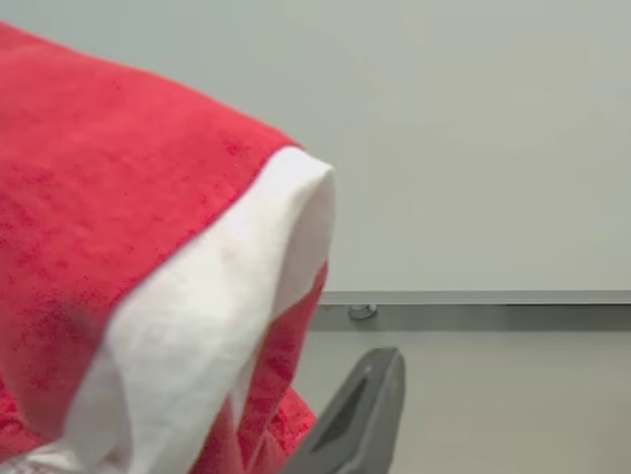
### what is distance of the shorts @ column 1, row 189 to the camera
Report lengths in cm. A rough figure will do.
The z-distance from the camera to the shorts @ column 1, row 189 is 13 cm.

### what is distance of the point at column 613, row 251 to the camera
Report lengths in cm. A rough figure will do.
The z-distance from the camera to the point at column 613, row 251 is 67 cm.

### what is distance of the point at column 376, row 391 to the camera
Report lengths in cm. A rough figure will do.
The z-distance from the camera to the point at column 376, row 391 is 10 cm.

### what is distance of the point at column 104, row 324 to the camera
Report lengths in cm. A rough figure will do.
The z-distance from the camera to the point at column 104, row 324 is 12 cm.

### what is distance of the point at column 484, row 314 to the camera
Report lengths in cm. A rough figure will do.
The z-distance from the camera to the point at column 484, row 314 is 84 cm.

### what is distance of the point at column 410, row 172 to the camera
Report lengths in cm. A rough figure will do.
The z-distance from the camera to the point at column 410, row 172 is 70 cm.

